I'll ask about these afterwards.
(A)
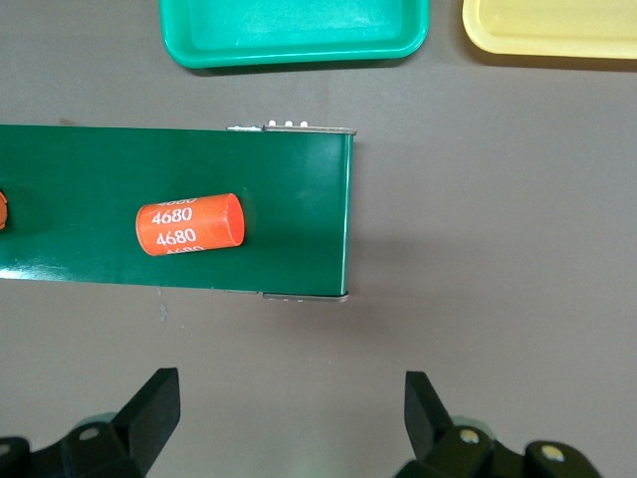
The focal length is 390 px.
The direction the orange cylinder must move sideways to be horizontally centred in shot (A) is right.
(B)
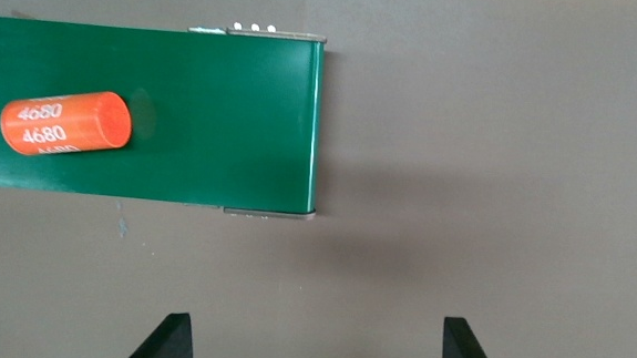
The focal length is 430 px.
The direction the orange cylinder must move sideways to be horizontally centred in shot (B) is right.
